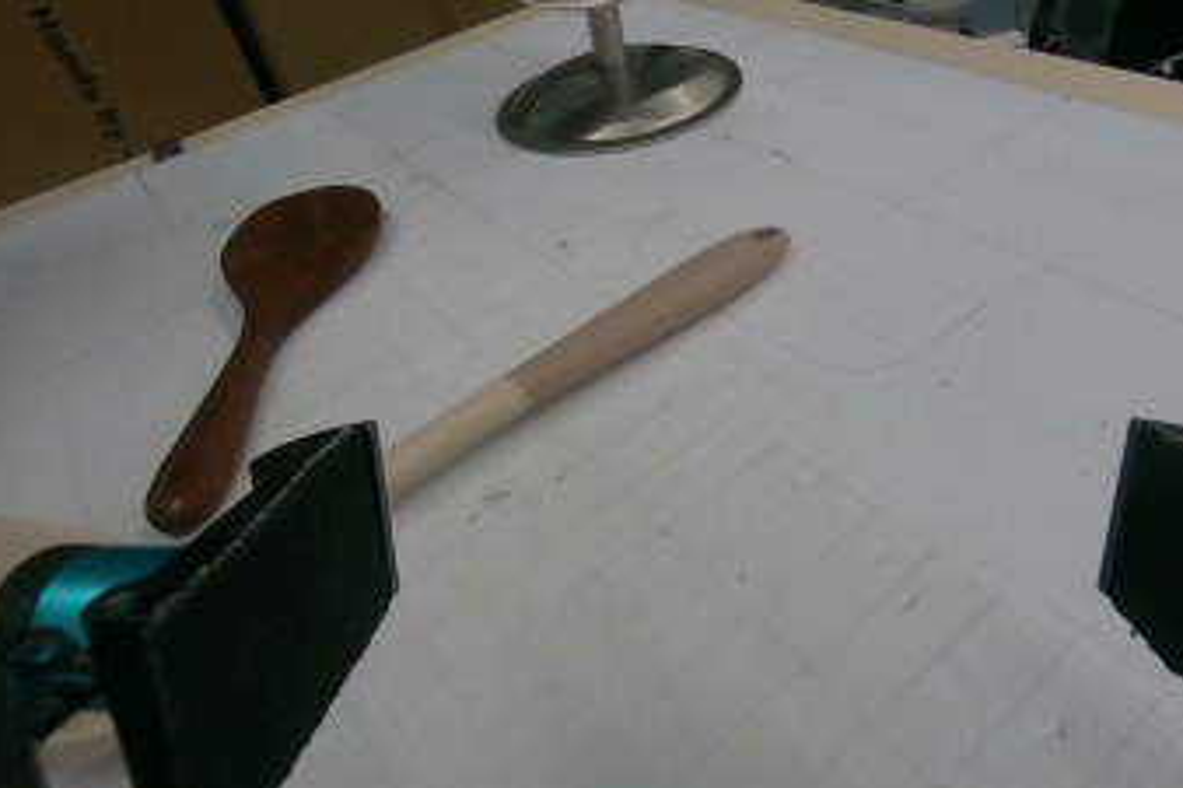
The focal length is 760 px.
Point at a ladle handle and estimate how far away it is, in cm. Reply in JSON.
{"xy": [197, 467], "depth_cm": 25.2}
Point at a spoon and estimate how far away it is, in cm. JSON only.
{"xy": [295, 250], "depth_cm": 35.3}
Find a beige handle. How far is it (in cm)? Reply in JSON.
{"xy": [733, 264], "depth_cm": 28.8}
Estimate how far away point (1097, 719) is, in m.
0.167
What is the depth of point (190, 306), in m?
0.354
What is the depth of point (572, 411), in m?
0.264
